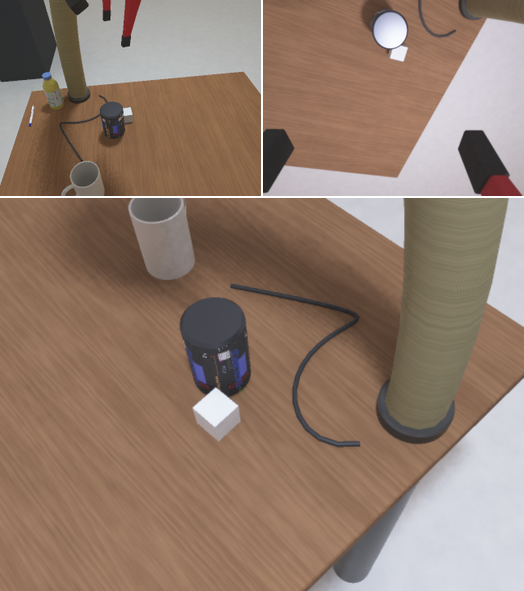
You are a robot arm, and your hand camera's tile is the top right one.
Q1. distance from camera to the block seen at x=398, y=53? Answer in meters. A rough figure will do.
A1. About 0.42 m.

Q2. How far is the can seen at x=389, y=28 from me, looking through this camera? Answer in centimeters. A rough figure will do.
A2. About 32 cm.

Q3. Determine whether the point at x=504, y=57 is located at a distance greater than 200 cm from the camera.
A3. Nope.

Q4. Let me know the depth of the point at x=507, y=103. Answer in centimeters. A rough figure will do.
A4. About 159 cm.

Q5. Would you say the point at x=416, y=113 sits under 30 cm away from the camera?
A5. Nope.

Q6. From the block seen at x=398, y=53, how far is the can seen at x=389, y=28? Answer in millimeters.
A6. About 104 mm.

